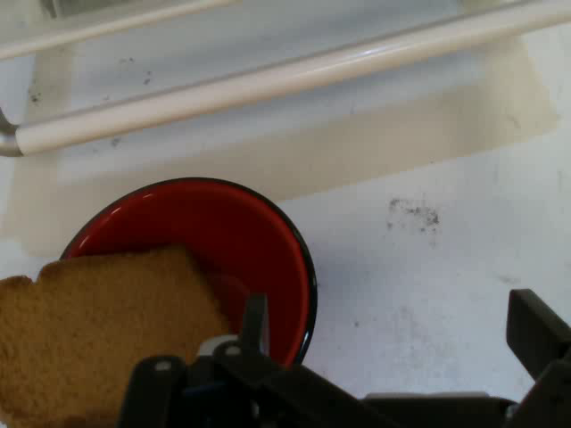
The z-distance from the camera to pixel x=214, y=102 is 28.9 centimeters.
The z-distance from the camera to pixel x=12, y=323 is 26.3 centimeters.
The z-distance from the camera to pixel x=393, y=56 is 28.8 centimeters.
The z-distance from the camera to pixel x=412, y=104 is 41.5 centimeters.
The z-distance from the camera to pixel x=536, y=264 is 34.8 centimeters.
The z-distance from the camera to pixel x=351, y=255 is 36.5 centimeters.
